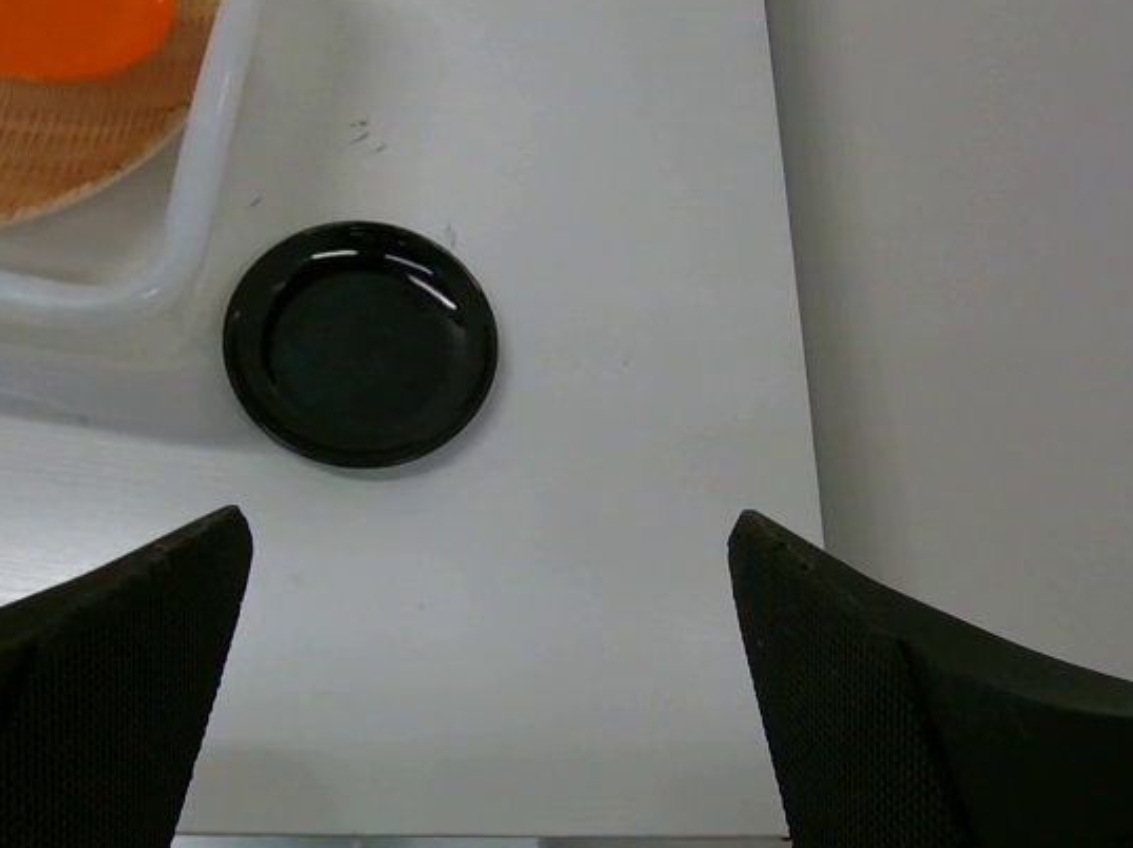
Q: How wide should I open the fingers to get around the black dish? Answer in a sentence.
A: The black dish has a width of 0.147 metres.
